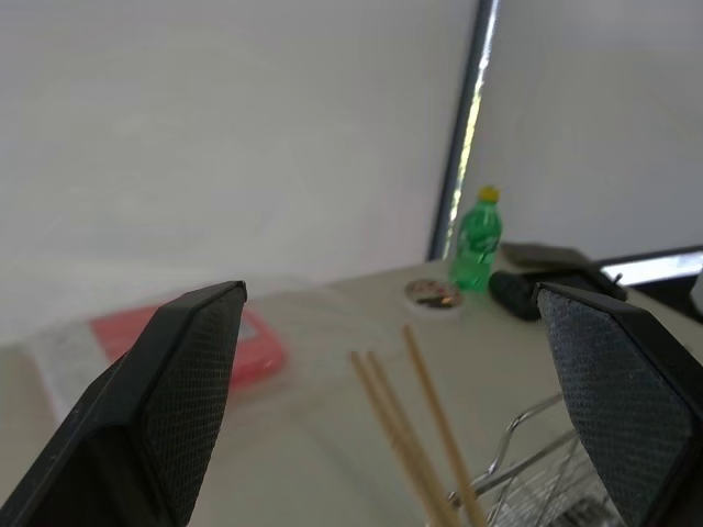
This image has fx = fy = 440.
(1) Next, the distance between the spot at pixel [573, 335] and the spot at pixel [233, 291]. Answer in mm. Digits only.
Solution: 73
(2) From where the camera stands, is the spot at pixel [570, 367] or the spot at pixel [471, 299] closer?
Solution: spot at pixel [570, 367]
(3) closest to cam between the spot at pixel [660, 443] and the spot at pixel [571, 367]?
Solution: spot at pixel [660, 443]
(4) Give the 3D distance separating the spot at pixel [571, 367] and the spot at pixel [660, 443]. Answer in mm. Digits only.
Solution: 27
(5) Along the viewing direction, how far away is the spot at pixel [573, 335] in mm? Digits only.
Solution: 88
